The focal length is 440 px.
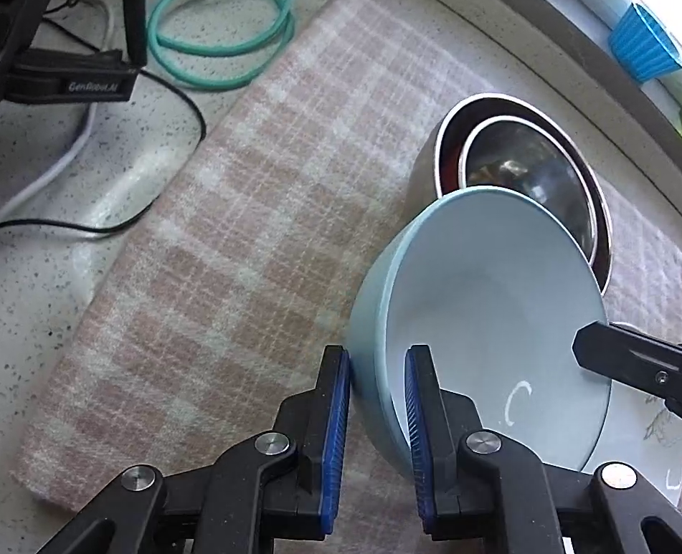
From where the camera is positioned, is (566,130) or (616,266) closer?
(616,266)

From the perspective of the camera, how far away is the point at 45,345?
19.7 centimetres

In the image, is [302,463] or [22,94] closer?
[302,463]

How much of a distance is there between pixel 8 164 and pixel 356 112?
0.24 metres

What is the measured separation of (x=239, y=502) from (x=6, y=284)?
21.6 centimetres

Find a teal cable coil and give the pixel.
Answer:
[221, 5]

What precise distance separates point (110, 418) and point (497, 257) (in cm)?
18.3

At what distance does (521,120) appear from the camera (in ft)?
0.80

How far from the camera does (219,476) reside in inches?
2.85

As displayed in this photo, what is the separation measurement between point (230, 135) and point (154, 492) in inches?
8.49

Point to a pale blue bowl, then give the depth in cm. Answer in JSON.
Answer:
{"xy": [487, 313], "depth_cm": 16.2}

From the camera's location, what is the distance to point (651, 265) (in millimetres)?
396

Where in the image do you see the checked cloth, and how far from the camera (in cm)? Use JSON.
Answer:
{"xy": [272, 227], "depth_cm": 24.2}

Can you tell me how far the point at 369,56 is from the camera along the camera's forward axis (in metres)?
0.31

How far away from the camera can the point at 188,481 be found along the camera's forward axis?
3.02 inches

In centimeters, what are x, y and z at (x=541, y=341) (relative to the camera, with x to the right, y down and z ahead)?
(8.0, 2.7, 16.3)

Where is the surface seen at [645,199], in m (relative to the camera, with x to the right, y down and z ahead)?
(0.422, -0.102, 0.502)

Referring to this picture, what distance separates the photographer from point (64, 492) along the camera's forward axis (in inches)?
6.16

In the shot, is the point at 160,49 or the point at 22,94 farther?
the point at 160,49

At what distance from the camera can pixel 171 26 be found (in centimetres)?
28.7
